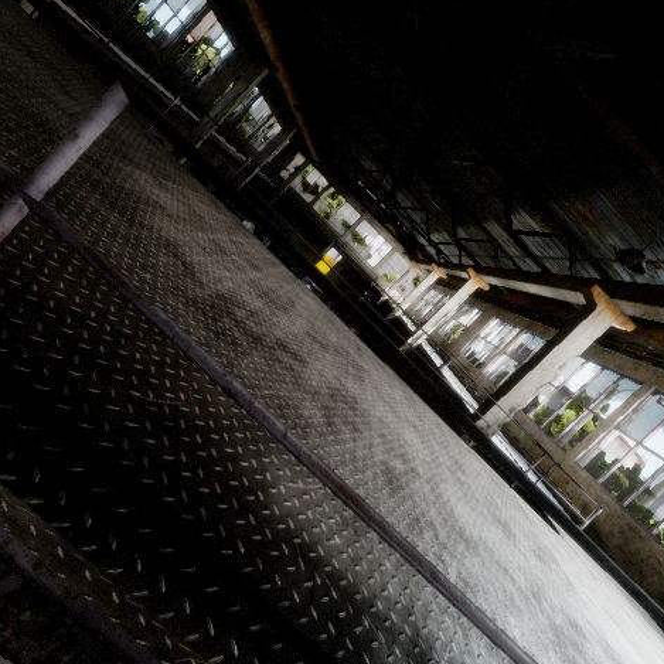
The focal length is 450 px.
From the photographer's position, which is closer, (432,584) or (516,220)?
(432,584)

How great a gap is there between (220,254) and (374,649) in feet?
9.25

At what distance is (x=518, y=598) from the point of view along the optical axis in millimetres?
2685

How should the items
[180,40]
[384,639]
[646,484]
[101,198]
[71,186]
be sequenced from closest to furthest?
1. [384,639]
2. [71,186]
3. [101,198]
4. [646,484]
5. [180,40]

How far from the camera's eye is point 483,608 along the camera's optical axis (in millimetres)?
2158

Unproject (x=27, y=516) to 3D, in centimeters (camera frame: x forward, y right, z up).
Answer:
(88, -55, -33)

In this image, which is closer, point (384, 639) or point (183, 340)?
point (183, 340)

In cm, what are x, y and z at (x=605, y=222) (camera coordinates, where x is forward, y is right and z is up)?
(1037, 660, 265)

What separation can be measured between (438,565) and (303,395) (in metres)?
1.03

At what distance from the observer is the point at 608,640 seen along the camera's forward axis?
11.9 ft

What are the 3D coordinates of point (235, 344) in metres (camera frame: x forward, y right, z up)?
(2.29, -0.47, -0.05)

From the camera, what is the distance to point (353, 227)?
40.4 metres

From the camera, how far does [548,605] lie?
307 cm

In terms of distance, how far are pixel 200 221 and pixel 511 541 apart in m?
3.66

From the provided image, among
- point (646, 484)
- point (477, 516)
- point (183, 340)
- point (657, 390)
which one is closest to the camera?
point (183, 340)

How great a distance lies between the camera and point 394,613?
154 cm

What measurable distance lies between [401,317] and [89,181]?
25672 mm

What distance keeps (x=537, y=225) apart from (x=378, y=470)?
13.8m

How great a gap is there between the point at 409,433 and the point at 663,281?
9.93 m

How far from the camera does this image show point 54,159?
0.79 metres

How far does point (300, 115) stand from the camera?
82.9 ft

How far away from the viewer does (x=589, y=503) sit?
9671mm

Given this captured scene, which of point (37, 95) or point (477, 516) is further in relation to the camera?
point (477, 516)
